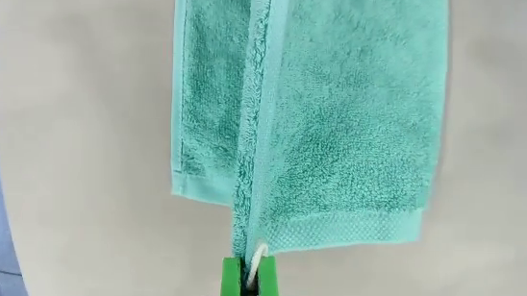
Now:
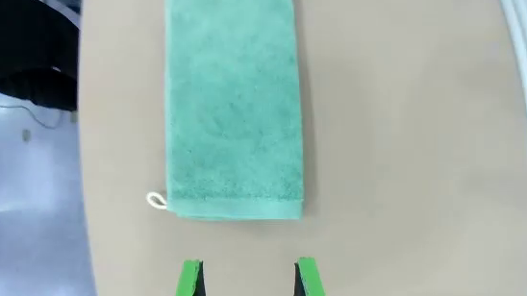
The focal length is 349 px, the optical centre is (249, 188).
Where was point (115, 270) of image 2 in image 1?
[53, 261]
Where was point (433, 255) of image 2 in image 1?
[515, 275]
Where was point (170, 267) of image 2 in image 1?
[150, 269]
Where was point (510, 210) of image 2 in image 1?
out of view
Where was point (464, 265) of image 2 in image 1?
out of view
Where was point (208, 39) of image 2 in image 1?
out of view
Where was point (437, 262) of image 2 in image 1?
[515, 284]
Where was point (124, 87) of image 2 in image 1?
out of view
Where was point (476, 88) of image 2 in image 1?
out of view
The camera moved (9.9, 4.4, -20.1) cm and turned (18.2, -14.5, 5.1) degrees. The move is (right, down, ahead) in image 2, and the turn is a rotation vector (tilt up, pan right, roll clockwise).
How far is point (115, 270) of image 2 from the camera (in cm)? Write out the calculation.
In image 1: (53, 261)
Lens distortion: too large to triangulate
Depth by eye ≈ 46.7 cm
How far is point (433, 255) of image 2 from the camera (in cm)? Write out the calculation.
In image 1: (515, 275)
Lens distortion: too large to triangulate
Depth by eye ≈ 34.5 cm
